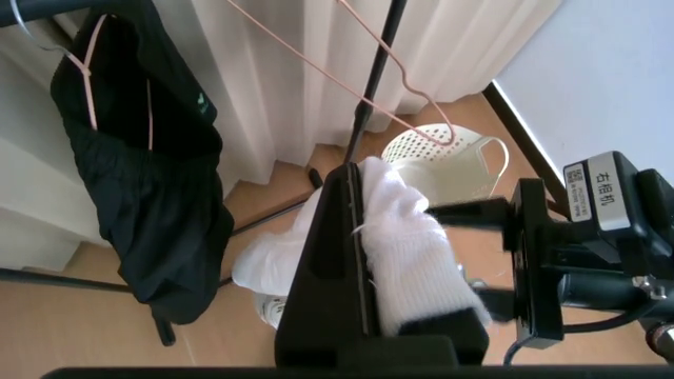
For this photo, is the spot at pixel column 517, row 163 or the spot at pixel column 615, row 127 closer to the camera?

The spot at pixel column 615, row 127 is in front.

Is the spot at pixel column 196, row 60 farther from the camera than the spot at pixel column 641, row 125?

No.

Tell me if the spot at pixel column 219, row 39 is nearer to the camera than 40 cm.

No.

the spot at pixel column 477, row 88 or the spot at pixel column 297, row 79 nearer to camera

The spot at pixel column 297, row 79 is nearer the lens.

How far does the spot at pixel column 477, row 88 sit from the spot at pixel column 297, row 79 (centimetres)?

They're about 112.5 cm apart.

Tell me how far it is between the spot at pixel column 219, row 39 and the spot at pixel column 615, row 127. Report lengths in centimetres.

Around 136.5 cm.

